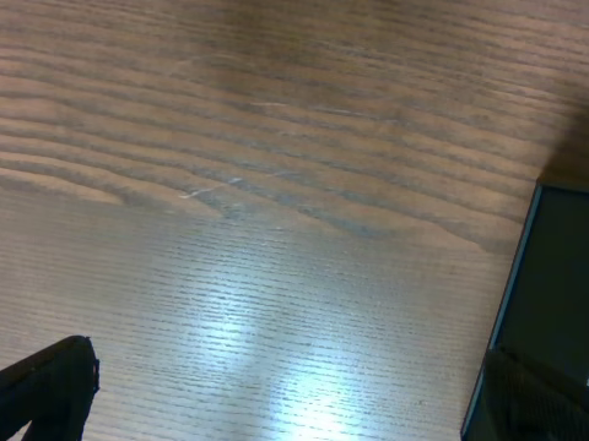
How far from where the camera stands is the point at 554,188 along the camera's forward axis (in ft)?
0.751

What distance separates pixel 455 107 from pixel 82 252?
0.244 meters

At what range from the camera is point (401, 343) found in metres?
0.261

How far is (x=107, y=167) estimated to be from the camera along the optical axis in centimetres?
23.9

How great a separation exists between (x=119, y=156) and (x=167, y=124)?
0.115ft

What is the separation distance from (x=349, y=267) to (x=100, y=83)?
7.29 inches

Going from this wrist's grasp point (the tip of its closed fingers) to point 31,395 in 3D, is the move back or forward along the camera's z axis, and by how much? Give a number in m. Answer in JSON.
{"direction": "back", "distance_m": 0.022}

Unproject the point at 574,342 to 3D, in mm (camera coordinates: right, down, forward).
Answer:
(133, 58, 187)

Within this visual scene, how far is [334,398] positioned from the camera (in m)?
0.268

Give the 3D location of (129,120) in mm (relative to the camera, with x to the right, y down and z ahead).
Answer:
(-98, -59, 234)

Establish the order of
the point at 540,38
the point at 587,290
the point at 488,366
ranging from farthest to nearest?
1. the point at 540,38
2. the point at 587,290
3. the point at 488,366

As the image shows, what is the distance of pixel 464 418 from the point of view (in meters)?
0.271

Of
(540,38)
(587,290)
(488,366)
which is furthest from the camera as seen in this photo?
(540,38)

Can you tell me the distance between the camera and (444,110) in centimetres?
23.4

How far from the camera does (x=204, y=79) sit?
0.756 feet

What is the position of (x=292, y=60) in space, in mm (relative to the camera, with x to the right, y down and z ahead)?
(-1, -92, 229)

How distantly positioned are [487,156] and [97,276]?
0.253 metres

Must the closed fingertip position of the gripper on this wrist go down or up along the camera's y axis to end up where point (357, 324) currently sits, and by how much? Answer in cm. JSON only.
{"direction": "down", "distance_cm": 3.3}

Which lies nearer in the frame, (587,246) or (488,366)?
(488,366)

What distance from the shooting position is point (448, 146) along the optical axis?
0.238 meters

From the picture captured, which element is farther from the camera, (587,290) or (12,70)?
(12,70)

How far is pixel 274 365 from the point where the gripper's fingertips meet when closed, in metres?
0.180

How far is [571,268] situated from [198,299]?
210 mm

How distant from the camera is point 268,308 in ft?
0.839

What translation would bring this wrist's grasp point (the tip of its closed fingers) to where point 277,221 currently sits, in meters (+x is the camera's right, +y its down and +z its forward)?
(-0.009, -0.033, 0.151)

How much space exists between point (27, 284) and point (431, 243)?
25.8cm

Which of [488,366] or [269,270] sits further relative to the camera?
[269,270]
